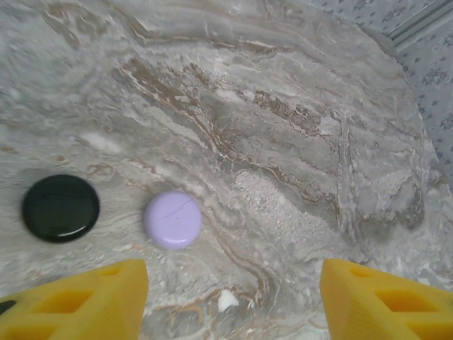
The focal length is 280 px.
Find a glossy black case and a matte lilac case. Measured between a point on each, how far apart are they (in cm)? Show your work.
Glossy black case: at (60, 207), depth ≈ 19.1 cm
Matte lilac case: at (171, 219), depth ≈ 23.0 cm
Difference in the image plane ≈ 7.1 cm
Depth difference = 23.0 - 19.1 = 3.9 cm
Straight-line distance = √(difference in the image plane² + depth difference²) = √(7.1² + 3.9²) = 8.1 cm
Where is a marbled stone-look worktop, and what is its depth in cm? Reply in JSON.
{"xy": [297, 106], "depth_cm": 39.2}
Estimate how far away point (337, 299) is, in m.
0.080
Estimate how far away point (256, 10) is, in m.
0.409
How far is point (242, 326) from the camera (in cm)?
25.6
